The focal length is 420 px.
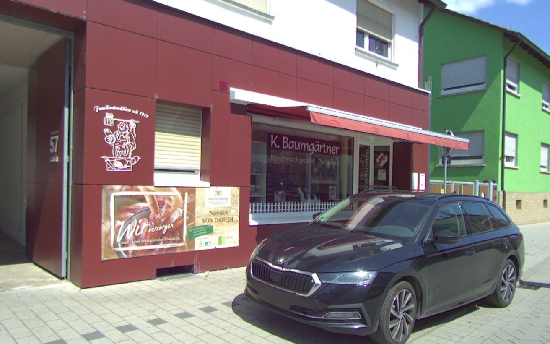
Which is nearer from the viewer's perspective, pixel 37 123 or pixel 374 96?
pixel 37 123

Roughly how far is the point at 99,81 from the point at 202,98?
1.72 m

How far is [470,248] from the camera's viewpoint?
197 inches

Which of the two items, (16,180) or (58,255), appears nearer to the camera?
(58,255)

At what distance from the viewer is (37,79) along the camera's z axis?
264 inches

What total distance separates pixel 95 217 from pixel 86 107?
1.43 m

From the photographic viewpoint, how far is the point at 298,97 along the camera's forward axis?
833 cm

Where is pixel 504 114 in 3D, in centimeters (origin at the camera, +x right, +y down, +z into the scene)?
(869, -211, 1735)

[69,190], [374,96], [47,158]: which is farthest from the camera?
[374,96]

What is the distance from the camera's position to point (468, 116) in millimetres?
18146

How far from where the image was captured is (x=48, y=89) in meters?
6.28

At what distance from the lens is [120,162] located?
5650 millimetres

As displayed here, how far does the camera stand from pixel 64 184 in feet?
18.5

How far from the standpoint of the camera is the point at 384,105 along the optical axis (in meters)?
10.6

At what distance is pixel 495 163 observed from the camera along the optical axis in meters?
17.4

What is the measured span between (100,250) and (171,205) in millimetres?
1266

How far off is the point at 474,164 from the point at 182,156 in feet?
47.9

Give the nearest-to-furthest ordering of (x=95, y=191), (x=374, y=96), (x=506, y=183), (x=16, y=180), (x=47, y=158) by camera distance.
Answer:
(x=95, y=191) → (x=47, y=158) → (x=16, y=180) → (x=374, y=96) → (x=506, y=183)

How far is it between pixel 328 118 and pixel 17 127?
6901 mm

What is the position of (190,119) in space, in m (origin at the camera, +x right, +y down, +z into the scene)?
(-1.42, -0.84, 6.85)

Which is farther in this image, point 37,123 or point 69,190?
point 37,123

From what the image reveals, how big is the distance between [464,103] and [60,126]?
16.6 metres

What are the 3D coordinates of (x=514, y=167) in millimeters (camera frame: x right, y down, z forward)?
(9500, -160, 18177)
